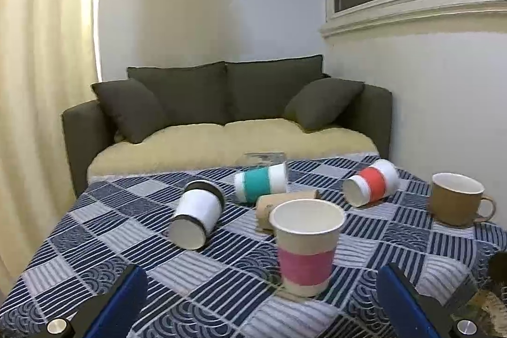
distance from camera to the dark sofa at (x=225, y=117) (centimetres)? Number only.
148.9
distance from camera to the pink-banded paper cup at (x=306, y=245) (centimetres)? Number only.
26.3
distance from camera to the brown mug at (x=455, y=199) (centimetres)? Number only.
38.4
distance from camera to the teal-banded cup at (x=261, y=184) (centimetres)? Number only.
49.4
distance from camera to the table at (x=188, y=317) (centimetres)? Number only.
26.8
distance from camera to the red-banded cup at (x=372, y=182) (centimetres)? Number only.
48.1
